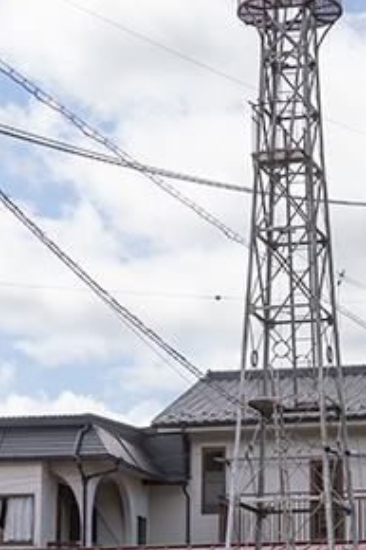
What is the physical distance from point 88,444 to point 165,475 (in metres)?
3.08

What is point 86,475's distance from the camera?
31.4 metres

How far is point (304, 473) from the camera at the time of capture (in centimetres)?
2938

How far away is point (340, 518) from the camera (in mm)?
29951

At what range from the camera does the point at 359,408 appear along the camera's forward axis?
32.2m

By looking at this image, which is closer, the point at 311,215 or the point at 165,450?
the point at 311,215

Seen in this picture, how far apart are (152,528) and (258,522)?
11604 millimetres

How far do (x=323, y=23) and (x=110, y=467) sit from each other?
12.2 metres

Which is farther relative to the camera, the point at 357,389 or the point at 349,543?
the point at 357,389

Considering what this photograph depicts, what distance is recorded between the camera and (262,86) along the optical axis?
2402 centimetres

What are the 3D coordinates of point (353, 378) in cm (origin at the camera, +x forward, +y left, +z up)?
(3563, -460, -279)

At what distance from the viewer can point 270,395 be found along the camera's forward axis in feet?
78.4

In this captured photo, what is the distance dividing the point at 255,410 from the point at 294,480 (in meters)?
8.77

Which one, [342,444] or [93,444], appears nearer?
[342,444]

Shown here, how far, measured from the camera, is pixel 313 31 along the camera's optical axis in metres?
24.2

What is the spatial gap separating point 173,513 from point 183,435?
200 centimetres

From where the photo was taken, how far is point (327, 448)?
864 inches

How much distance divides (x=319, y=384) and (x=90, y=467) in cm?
1060

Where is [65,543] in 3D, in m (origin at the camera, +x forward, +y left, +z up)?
(30.35, 2.66, -6.09)

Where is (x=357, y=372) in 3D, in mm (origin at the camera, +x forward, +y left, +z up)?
(36063, -4756, -2666)

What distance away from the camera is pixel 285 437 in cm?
2408
